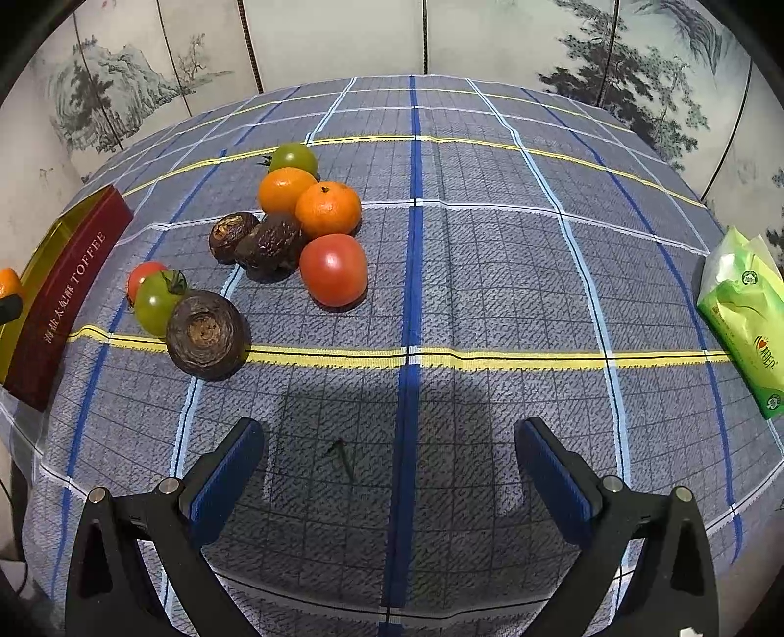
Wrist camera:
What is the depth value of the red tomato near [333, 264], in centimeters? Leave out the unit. 12.6
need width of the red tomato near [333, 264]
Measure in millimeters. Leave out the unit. 30
